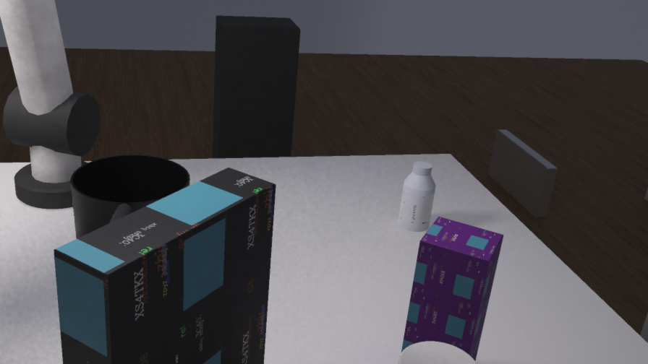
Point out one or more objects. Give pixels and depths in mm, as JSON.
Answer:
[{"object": "bottle", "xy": [417, 198], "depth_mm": 1148}]

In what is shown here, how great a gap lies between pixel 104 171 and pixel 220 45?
150.0 cm

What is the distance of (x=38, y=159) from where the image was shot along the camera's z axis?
1.126 meters

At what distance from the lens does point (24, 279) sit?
37.43 inches

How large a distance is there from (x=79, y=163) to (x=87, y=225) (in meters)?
0.199

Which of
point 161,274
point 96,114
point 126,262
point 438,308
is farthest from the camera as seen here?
point 96,114

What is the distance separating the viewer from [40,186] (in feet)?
3.688

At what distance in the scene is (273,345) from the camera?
87.2cm

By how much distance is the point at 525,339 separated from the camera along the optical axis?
36.63 inches

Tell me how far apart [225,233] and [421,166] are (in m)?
0.612

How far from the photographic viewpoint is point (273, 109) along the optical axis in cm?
265.1

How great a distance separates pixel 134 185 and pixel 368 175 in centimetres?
44.9

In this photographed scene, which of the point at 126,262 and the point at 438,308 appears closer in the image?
the point at 126,262

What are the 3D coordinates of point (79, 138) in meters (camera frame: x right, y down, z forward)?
(-0.385, -0.069, 1.119)

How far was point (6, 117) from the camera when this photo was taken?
1.096 metres

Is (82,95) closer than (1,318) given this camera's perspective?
No

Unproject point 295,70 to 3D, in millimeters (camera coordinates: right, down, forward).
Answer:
(-105, -411, 2607)

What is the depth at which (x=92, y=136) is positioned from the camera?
1.155 metres
